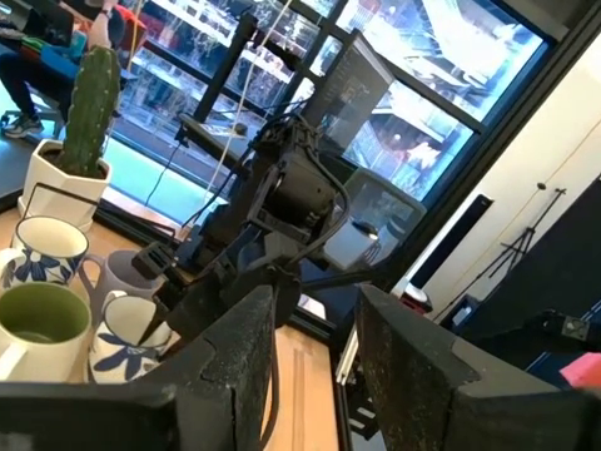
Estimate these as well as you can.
<question>How far into the scene is point (277, 50), counting from the camera (m)? Just the number.</question>
<answer>1.41</answer>
<question>How far does the camera sit from point (277, 292) (m)? Just the number.</question>
<answer>0.35</answer>
<question>How far is point (512, 160) from me, looking through this camera (m)? Just the number.</question>
<answer>3.00</answer>
<question>How far does the camera sit from point (163, 31) (m)? Just the number.</question>
<answer>3.19</answer>
